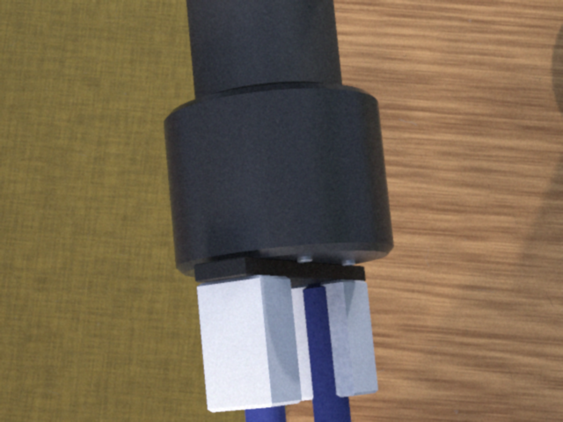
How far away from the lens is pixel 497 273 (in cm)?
72.9

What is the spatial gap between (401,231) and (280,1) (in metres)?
0.32

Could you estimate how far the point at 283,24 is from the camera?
17.01 inches

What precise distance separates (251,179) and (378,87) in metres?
0.36

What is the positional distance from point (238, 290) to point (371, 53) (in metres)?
0.39

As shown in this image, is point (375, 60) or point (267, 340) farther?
point (375, 60)

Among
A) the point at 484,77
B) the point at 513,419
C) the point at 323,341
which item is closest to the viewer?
the point at 323,341

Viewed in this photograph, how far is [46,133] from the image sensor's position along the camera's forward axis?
156.3cm

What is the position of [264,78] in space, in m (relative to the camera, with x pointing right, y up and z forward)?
(-0.006, 0.044, 0.429)

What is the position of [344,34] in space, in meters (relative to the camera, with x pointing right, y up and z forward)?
(0.038, 0.107, 0.771)

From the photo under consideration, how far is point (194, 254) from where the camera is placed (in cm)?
42.3

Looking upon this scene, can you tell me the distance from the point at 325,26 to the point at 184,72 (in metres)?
1.16

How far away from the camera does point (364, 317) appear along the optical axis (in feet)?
1.54

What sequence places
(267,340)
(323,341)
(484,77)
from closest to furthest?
(267,340), (323,341), (484,77)

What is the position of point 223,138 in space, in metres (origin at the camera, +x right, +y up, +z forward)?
(-0.019, 0.024, 0.418)

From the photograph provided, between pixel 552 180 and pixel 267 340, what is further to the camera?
pixel 552 180

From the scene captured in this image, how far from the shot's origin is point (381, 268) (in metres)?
0.73

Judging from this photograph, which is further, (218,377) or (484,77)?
(484,77)

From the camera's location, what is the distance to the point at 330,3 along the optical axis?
44.9 cm

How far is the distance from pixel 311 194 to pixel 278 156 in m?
0.02

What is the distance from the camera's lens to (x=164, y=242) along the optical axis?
1525 millimetres

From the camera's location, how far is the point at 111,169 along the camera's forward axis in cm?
155.1

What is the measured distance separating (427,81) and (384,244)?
1.142 ft
